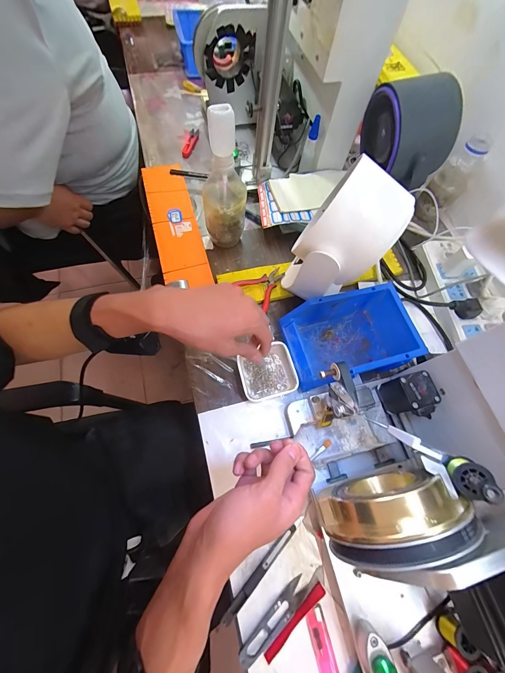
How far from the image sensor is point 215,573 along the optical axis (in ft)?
0.659

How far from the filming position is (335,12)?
1.193 ft

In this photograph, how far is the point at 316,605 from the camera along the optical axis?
0.321 metres

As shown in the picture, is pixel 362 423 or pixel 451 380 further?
pixel 362 423

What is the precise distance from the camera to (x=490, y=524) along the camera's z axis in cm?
21.9

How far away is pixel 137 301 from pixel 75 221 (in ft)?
1.656

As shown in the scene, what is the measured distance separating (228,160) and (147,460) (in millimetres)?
468

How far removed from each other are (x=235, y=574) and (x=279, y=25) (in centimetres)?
69.4

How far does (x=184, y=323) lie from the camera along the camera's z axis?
10.63 inches

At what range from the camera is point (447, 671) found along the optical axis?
290 mm

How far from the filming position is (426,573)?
0.181m

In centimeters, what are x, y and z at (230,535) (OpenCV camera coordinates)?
(-1.7, 15.2, 20.6)

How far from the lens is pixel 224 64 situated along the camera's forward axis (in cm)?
61.3

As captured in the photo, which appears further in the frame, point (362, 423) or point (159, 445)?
point (159, 445)

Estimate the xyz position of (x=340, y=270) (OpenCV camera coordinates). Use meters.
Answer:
(0.121, -0.091, 0.370)

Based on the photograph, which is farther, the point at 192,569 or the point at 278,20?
the point at 278,20

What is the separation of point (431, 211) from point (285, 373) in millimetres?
493

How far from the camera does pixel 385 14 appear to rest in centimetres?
36.9

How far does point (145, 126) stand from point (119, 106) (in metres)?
0.074

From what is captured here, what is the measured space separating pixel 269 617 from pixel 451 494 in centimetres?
26.3

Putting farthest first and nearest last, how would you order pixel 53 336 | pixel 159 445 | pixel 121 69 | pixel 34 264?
pixel 121 69 > pixel 34 264 > pixel 159 445 > pixel 53 336

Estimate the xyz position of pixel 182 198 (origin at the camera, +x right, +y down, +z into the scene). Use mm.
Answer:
(-143, -281, 550)

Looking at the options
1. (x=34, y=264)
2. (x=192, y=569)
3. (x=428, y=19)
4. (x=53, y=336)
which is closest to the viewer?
(x=192, y=569)
